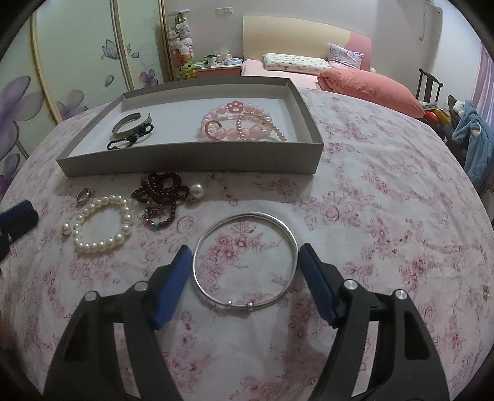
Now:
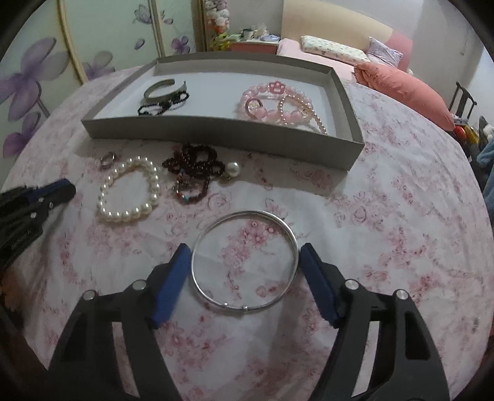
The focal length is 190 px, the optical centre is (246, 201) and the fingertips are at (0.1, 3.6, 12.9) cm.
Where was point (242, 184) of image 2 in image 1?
[208, 204]
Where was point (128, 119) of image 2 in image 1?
[99, 154]
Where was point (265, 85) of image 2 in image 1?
[223, 106]
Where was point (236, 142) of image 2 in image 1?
[199, 165]
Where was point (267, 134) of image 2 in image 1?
[229, 153]
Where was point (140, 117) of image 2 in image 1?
[110, 151]
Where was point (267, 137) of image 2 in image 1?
[229, 155]
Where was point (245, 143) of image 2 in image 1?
[208, 165]
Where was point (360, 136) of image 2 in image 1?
[318, 137]
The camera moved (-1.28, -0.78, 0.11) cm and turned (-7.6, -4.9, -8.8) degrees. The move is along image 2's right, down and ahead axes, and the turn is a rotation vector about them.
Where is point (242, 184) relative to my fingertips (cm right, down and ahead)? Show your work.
Match in image 1: (208, 204)
Lens distortion: small
Without the rotation = (208, 204) rotated by (7.6, 4.9, 8.8) degrees = (226, 174)
Shift in x = 226 - 242 = -16 px
Pixels from centre = 226 - 246 = -20 px
Depth = (focal length * move right - pixels from centre * move ahead) / shift = (190 * (-1.28) - (-20) * 0.11) / (-16) = (-243.2 - (-2.2)) / (-16) = -241 / (-16) = 15.1 cm
Right of the camera = (x - centre x) * depth / focal length = (242 - 246) * 15.1 / 190 = -0.3 cm
Down from the camera = (y - centre y) * depth / focal length = (184 - 201) * 15.1 / 190 = -1.4 cm
From the fingertips = (right, down, depth) - fingertips = (-0.3, -1.4, 15.1) - (0.1, 3.6, 12.9) = (-0.4, -5.0, 2.2) cm
If I closed now, would that point be between the fingertips? no
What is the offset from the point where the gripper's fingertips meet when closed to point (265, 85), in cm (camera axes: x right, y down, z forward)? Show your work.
Match in image 1: (223, 106)
Lens distortion: too large to triangulate
Depth by eye ~ 20.3 cm
Right of the camera ~ 2.3 cm
Down from the camera ~ -14.4 cm
From the fingertips = (right, down, depth) - fingertips = (2.3, -14.4, 20.3) - (0.1, 3.6, 12.9) = (2.2, -18.0, 7.4) cm
If I closed now, would that point be between the fingertips? no
